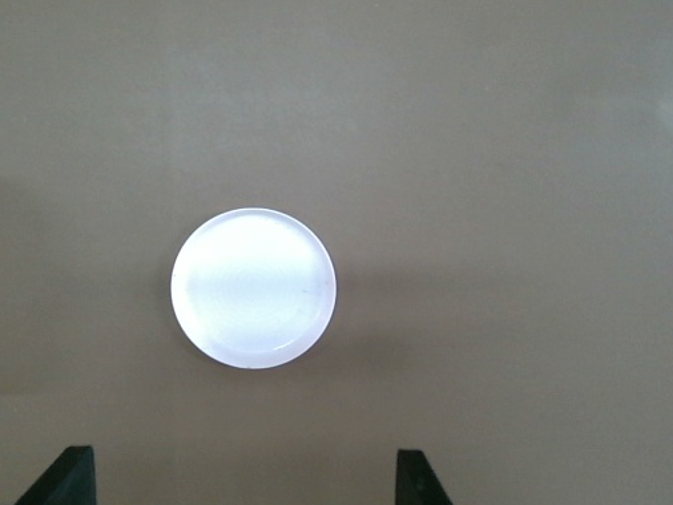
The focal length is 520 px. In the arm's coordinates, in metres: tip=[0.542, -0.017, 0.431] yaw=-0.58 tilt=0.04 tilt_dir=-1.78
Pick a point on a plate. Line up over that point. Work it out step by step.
Plate: pixel (253, 273)
Going straight down, the gripper lands at: (267, 271)
Error right in the image ≈ -0.016 m
Error up in the image ≈ -0.002 m
Image right, in the arm's axes = (cos(yaw), sin(yaw)) = (cos(-0.58), sin(-0.58)) = (0.836, -0.548)
Image up, in the arm's axes = (-sin(yaw), cos(yaw)) = (0.548, 0.836)
Move = error right × image right + error up × image up = -0.016 × (0.836, -0.548) + (-0.002) × (0.548, 0.836) = (-0.014, 0.007) m
New position = tip + move = (0.542, -0.017) + (-0.014, 0.007) = (0.528, -0.010) m
Distance to move = √((-0.014)² + 0.007²) = 0.016 m
Lined up to begin with (within 0.02 m)? 0.016 < 0.02, so yes
